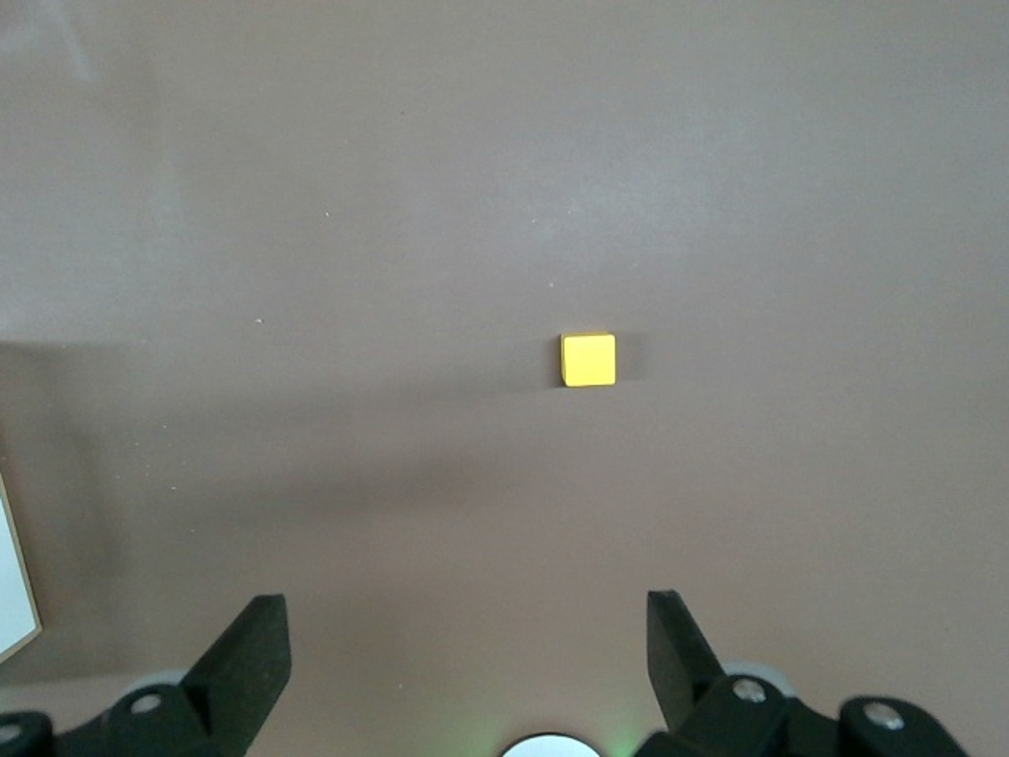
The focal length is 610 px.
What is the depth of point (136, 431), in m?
0.677
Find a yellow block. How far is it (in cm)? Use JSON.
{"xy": [587, 354], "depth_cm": 60.9}
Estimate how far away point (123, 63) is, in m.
0.615
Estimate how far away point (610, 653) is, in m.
0.711
